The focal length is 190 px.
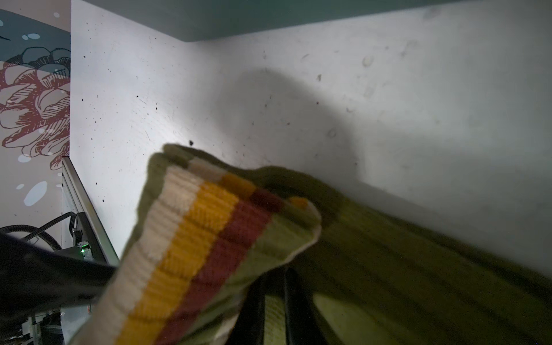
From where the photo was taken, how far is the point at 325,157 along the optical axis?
0.084 metres

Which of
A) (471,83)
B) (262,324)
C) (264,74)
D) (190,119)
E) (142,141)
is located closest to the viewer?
(471,83)

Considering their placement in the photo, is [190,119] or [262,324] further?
[190,119]

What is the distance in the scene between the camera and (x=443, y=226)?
63mm

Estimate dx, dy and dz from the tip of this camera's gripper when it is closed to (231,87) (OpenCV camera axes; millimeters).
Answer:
(-25, -96, 21)

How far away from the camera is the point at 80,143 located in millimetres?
370

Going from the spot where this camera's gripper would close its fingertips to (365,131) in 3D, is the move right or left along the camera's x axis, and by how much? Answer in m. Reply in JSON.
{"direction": "right", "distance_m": 0.035}

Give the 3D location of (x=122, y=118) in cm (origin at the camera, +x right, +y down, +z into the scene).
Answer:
(-18.0, -5.6, 22.7)

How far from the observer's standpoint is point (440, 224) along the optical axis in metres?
0.064

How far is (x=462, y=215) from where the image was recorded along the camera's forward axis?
0.060 meters

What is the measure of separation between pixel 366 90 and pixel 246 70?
66 millimetres

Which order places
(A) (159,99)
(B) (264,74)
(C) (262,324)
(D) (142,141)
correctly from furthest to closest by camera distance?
1. (D) (142,141)
2. (A) (159,99)
3. (B) (264,74)
4. (C) (262,324)

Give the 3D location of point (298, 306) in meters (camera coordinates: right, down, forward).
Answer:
(0.008, 0.045, 0.068)

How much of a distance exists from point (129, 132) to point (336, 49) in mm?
231

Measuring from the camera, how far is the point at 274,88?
0.315 feet

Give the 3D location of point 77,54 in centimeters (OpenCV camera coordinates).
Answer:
(-35.3, -19.3, 34.5)

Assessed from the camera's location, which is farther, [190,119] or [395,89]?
[190,119]

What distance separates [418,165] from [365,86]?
3.2cm

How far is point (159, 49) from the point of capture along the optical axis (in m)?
0.163

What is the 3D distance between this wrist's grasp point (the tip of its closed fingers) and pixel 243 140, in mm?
71

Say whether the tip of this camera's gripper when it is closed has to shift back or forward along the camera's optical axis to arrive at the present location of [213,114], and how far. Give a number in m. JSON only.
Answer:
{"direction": "forward", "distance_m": 0.032}

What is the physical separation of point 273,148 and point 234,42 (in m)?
0.063

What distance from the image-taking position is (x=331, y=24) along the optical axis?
0.077 metres

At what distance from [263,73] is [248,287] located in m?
0.094

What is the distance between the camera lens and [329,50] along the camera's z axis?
79 millimetres

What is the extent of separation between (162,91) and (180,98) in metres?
0.030

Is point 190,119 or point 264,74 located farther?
point 190,119
